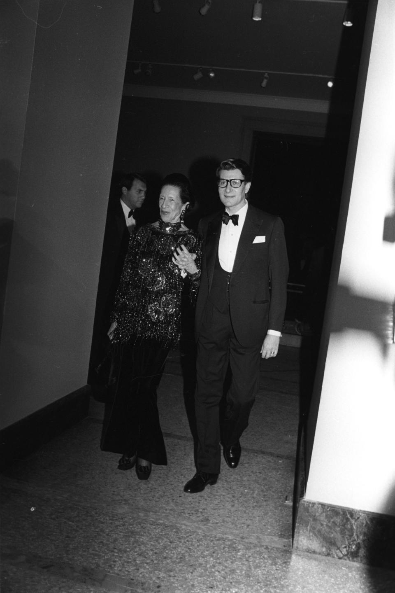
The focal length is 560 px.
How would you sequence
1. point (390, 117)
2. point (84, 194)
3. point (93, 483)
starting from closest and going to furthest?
point (390, 117)
point (93, 483)
point (84, 194)

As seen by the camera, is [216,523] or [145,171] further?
[145,171]

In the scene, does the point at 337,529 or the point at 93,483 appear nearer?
the point at 337,529

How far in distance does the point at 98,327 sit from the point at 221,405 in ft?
4.43

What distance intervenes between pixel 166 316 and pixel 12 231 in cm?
88

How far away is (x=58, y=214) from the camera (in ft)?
10.4

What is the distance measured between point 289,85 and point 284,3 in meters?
2.22

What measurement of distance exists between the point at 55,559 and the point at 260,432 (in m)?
2.17

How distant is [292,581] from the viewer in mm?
2211

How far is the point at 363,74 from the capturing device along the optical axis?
2.85 metres

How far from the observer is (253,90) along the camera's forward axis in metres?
8.02

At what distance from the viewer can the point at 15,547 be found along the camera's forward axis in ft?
7.33

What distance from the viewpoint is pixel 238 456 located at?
134 inches

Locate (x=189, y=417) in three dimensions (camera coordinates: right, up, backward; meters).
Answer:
(-0.06, -0.92, -4.22)

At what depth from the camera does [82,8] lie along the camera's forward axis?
10.4 ft

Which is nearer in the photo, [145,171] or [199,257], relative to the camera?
[199,257]

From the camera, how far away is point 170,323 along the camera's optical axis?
9.56 feet

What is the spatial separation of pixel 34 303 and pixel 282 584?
6.13ft

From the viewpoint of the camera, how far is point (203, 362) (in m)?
3.08

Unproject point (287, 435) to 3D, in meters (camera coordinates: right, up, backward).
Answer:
(0.66, -1.01, -4.04)

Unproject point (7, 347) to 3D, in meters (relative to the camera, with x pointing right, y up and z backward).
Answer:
(-0.98, -0.26, -2.86)

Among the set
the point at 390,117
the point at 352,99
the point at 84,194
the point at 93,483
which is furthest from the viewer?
the point at 352,99

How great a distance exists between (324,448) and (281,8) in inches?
183
